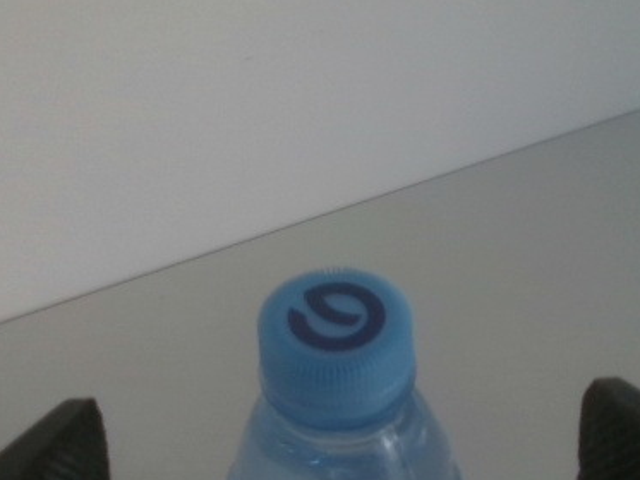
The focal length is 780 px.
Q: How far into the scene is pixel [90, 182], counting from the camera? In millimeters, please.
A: Approximately 376 mm.
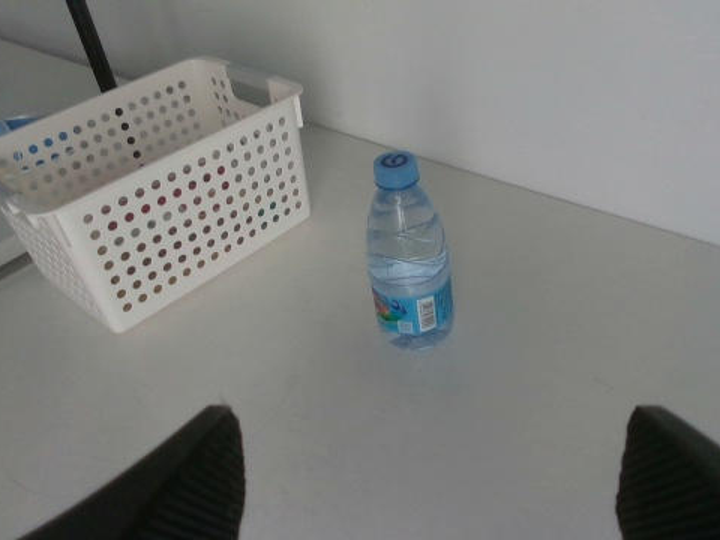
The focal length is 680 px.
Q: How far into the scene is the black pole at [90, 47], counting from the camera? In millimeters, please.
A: Approximately 787 mm.
